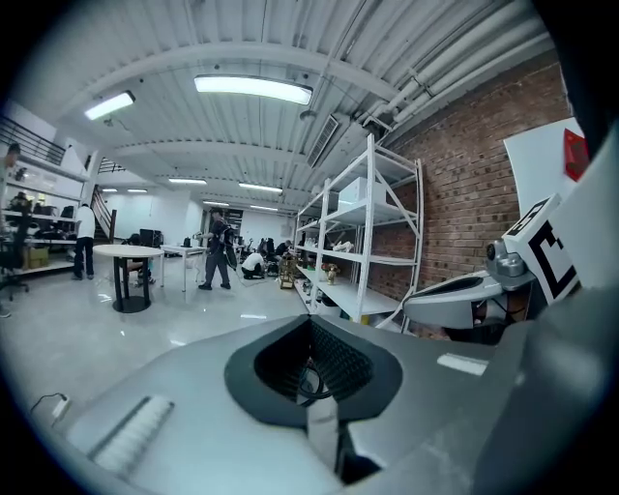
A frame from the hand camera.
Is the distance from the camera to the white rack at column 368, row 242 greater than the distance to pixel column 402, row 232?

No.

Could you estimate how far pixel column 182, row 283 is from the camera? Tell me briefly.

About 2.32 m from the camera.

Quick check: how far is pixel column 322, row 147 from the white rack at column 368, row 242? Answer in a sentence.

They're about 1.84 m apart.

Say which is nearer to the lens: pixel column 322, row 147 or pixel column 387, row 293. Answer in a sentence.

It's pixel column 387, row 293.

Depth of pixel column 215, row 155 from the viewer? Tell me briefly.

2.69 m.

